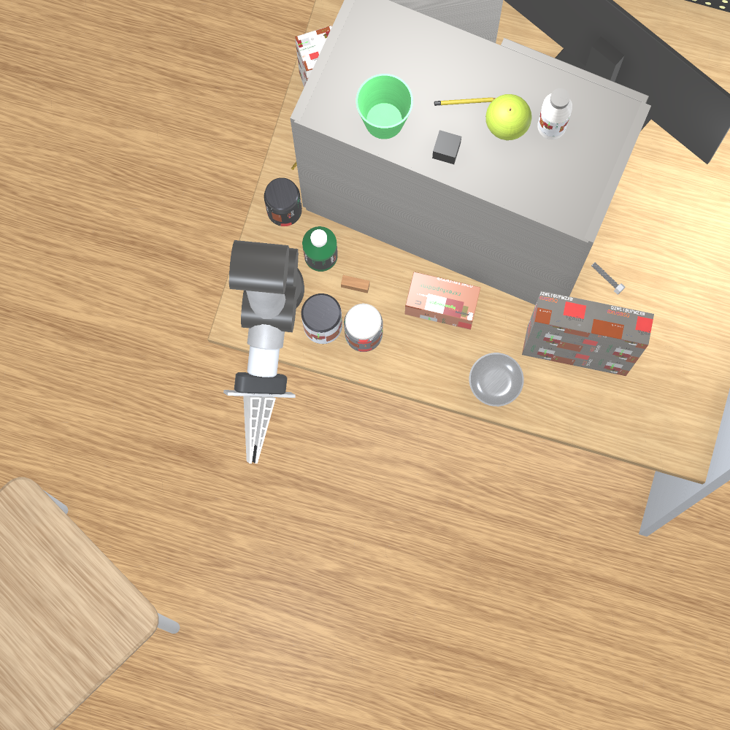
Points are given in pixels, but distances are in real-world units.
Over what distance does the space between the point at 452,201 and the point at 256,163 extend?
1.441 meters

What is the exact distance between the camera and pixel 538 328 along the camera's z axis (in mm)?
3163

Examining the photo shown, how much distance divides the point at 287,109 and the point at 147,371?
0.995 m

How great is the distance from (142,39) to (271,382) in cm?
149.5

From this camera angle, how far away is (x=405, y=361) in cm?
340.4

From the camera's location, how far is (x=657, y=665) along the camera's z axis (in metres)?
4.134

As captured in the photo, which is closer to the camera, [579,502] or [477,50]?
[477,50]

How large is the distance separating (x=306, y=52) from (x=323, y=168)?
296mm

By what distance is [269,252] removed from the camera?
3.009 m

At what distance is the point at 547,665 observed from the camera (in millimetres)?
4135

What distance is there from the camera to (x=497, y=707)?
411.8 centimetres

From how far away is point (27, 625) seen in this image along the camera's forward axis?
370.4cm

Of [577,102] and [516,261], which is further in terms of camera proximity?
[516,261]

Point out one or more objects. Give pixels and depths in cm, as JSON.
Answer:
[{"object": "box", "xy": [587, 333], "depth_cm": 312.8}, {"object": "pen", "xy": [463, 101], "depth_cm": 295.1}]

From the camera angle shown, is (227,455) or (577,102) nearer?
(577,102)

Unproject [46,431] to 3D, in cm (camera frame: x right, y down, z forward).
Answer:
(-75.0, 15.5, 424.8)

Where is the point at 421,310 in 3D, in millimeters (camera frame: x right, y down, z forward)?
(105, -101, 3357)

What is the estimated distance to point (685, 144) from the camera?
11.036 feet
